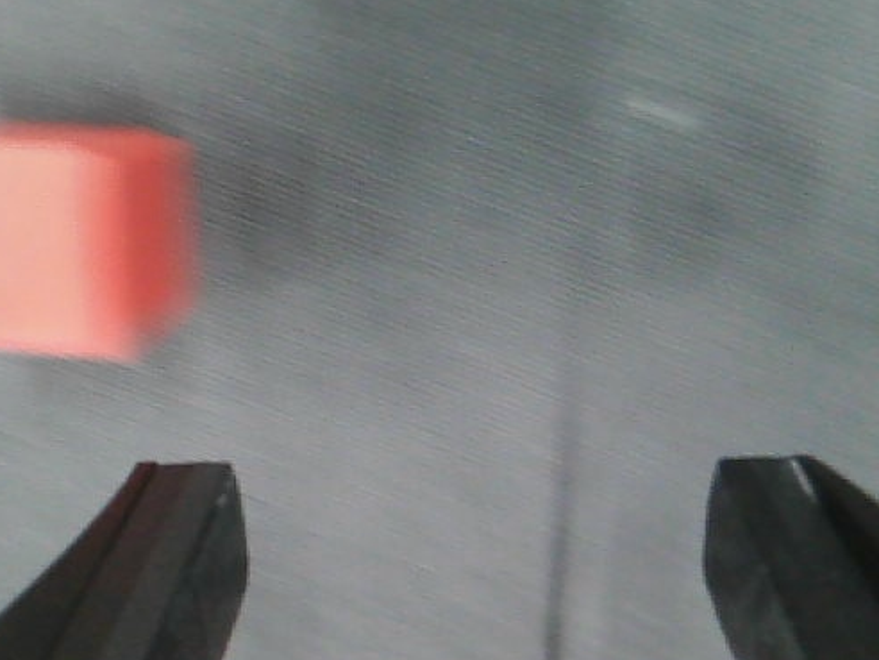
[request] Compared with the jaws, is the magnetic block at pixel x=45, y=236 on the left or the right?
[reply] Left
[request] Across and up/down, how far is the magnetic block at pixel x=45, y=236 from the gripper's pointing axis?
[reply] Left 7.3 centimeters / up 2.2 centimeters
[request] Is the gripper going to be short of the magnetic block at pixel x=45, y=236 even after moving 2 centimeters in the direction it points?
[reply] Yep
